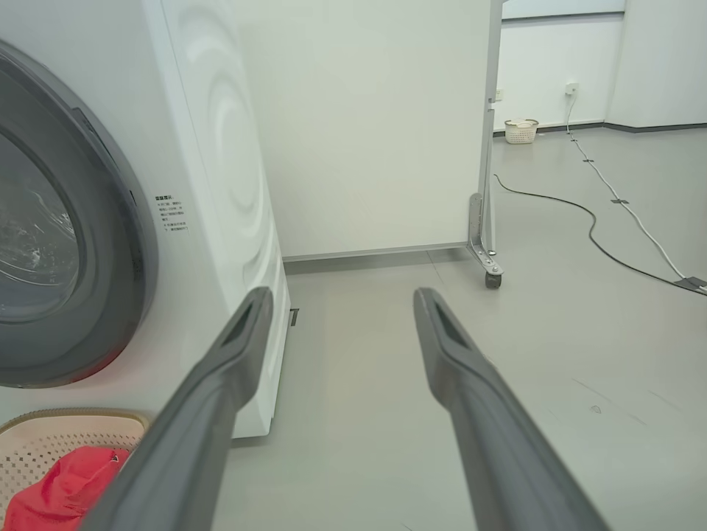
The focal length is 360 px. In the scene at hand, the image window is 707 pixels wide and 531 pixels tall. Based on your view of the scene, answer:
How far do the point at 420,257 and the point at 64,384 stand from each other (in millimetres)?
890

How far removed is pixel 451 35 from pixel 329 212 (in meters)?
0.453

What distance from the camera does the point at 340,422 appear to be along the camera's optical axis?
1.862 ft

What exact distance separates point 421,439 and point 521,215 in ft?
3.319

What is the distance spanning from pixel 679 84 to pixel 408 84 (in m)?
2.128

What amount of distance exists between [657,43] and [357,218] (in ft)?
7.278

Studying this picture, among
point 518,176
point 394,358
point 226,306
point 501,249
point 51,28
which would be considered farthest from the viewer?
point 518,176

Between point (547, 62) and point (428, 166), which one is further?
point (547, 62)

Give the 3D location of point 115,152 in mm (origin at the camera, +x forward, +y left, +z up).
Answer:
(347, 235, 112)

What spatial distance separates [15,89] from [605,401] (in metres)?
0.822

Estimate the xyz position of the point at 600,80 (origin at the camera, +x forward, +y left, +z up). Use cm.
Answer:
(234.4, -150.5, 112.8)

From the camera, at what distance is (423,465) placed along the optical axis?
0.487m

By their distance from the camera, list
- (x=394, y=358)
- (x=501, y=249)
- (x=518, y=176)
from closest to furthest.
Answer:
(x=394, y=358) → (x=501, y=249) → (x=518, y=176)

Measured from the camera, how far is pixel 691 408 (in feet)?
1.747

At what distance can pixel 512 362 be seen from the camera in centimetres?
65.8

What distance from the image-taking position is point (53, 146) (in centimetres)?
32.7

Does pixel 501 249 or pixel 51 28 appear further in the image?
pixel 501 249

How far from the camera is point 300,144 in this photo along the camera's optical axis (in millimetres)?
862

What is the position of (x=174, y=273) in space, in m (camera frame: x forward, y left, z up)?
(0.403, 0.207, -0.010)

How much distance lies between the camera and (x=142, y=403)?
47.5 cm

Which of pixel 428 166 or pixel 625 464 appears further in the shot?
pixel 428 166

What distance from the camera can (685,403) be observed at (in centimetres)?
54.1

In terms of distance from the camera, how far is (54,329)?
40.2 cm
